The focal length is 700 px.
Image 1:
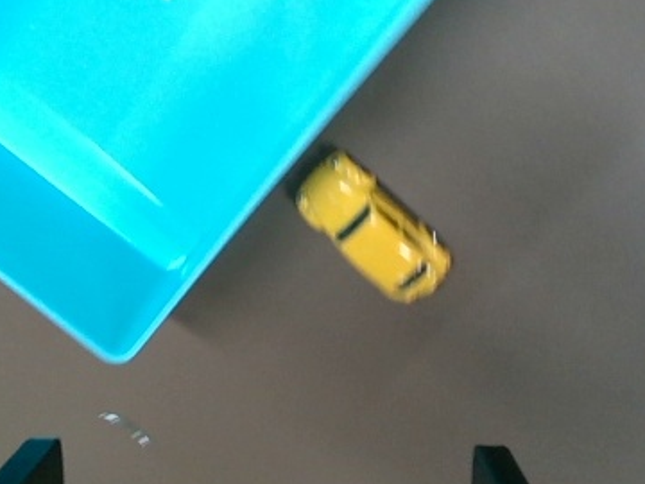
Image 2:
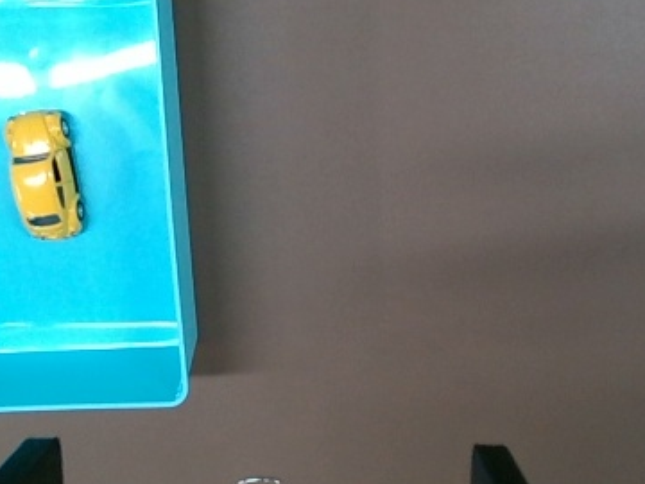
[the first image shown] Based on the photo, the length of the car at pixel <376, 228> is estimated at 4.3 inches.
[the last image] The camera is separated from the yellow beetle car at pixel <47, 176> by 21.5 inches.
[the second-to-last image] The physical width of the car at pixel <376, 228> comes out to 2.0 inches.
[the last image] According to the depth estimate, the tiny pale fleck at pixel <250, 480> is 24.8 inches from the camera.
